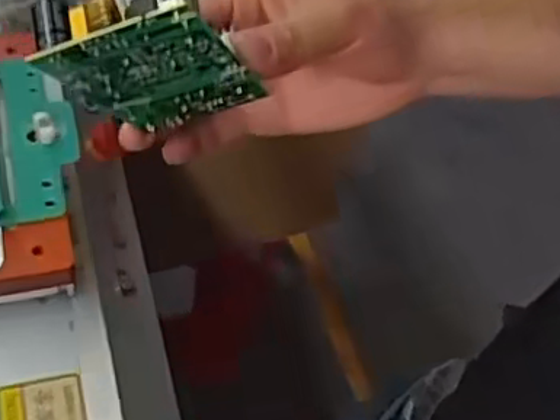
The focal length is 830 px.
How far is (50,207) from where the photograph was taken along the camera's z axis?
50.3 centimetres

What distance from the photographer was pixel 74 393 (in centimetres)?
51.1

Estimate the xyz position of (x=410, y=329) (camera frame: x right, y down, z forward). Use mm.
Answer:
(215, 197, 1514)

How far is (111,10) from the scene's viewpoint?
0.269 metres

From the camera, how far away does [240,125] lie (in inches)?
15.70

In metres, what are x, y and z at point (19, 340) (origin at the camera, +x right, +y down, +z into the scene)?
(-0.164, 0.081, 0.518)

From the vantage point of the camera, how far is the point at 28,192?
50.7 cm

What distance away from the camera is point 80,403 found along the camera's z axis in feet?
1.669

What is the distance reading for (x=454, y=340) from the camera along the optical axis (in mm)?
1526

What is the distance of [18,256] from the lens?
485mm

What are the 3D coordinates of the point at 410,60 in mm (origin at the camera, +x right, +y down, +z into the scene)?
(60, -71, 394)

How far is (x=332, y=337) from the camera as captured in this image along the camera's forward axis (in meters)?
1.490
